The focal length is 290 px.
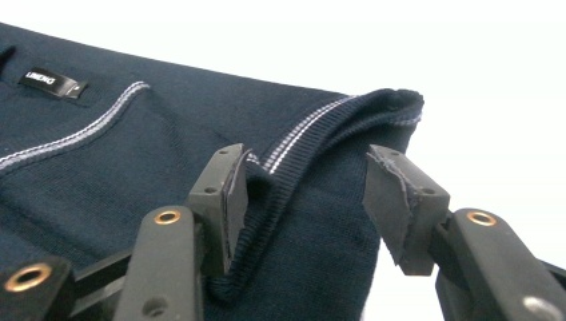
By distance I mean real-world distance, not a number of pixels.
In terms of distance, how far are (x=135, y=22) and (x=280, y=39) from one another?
0.171 m

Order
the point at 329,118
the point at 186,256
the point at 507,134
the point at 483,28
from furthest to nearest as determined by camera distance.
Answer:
the point at 483,28
the point at 507,134
the point at 329,118
the point at 186,256

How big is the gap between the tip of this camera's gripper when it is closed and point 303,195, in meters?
0.023

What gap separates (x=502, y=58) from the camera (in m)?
0.234

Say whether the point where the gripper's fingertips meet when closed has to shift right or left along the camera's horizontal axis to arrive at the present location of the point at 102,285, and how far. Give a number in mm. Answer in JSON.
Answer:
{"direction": "left", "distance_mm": 49}

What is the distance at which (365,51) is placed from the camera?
252mm

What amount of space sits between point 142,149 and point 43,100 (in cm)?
10.4

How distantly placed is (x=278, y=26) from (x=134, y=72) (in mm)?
150

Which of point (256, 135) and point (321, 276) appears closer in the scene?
point (321, 276)

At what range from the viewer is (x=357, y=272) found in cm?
10.6

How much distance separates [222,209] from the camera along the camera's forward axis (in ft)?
0.241

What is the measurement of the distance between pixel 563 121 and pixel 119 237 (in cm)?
26.7

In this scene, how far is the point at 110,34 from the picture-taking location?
0.301 meters

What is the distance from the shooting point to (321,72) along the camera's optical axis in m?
0.235

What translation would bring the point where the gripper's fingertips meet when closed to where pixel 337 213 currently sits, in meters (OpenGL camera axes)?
(0.015, -0.016, -0.013)

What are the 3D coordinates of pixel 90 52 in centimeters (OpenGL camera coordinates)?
(-15.5, 8.7, -23.2)

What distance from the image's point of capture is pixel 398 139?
0.161 m

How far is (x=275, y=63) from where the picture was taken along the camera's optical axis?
24.8 centimetres

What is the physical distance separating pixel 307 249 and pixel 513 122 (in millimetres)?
170

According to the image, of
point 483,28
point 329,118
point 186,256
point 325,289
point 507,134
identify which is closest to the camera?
point 186,256

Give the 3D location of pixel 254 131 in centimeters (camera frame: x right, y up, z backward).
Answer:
(-1.6, 1.6, -16.8)

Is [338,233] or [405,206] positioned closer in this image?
[405,206]

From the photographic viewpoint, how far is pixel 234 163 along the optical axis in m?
0.089

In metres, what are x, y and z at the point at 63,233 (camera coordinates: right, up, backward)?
(-0.100, -0.033, -0.131)

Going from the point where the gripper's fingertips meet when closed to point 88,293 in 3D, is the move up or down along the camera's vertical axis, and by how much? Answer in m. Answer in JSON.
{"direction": "down", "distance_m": 0.022}

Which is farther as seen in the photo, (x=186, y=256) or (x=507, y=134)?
(x=507, y=134)

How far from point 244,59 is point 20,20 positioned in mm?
294
